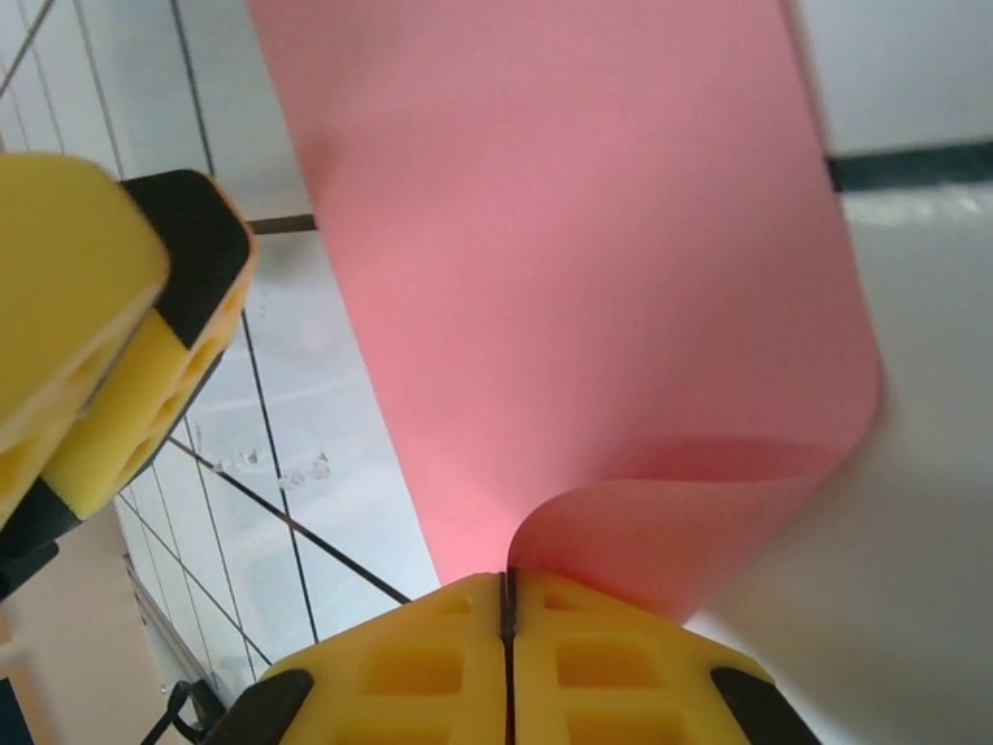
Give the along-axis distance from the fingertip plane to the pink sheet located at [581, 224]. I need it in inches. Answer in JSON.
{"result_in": 0.8}
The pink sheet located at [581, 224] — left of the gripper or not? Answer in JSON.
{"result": false}
